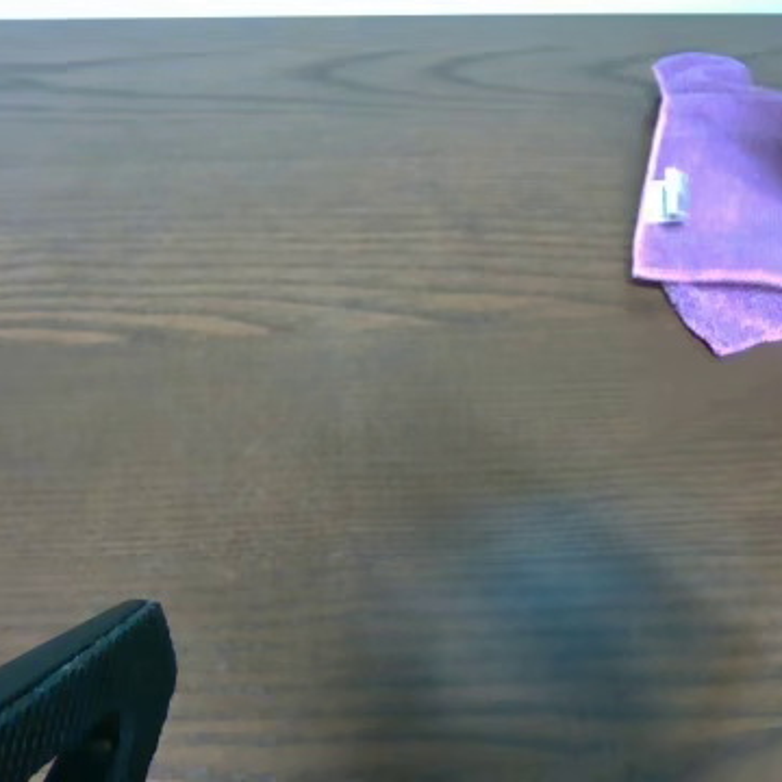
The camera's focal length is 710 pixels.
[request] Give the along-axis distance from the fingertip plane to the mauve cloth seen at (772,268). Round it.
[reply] About 10 in
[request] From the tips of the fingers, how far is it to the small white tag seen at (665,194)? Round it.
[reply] About 13 in
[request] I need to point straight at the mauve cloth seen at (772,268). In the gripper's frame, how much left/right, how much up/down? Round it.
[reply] Right by 5 in; down by 1 in
